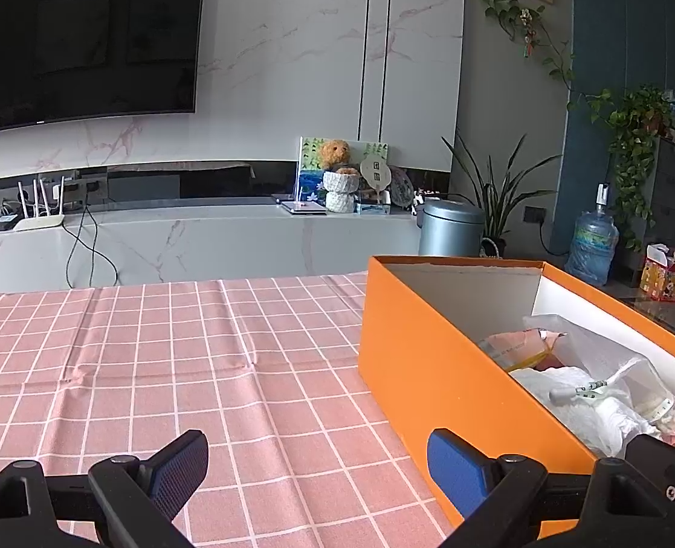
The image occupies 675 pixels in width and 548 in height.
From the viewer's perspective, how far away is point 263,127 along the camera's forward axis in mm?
1765

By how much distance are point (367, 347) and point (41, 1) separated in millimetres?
1786

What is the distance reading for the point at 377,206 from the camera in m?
1.889

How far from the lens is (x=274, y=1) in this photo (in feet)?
5.253

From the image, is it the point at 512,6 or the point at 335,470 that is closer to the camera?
the point at 335,470

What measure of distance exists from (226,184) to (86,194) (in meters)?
0.585

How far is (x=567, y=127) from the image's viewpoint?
7.337 feet

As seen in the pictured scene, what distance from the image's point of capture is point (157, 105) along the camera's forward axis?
1.508 meters

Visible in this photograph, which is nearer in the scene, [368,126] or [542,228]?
[368,126]

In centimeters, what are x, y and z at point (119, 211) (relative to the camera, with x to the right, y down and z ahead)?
(-84.8, -26.7, 161.2)

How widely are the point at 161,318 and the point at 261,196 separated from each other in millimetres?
1402

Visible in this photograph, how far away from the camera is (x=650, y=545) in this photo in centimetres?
5.1

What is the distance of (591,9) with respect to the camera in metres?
2.057

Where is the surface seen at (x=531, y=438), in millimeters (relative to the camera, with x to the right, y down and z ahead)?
(94, 76, 190)

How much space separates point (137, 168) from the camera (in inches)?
64.89

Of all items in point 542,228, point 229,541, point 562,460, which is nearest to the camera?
point 562,460

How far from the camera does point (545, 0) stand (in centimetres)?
196.9

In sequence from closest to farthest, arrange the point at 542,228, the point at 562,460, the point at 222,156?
the point at 562,460 < the point at 222,156 < the point at 542,228

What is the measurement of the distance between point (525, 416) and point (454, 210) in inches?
60.09

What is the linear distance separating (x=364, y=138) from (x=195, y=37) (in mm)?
837

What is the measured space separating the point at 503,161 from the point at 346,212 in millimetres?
961

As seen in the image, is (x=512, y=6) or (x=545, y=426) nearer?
(x=545, y=426)

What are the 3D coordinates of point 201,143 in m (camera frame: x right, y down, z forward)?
(-0.537, -0.537, 1.705)
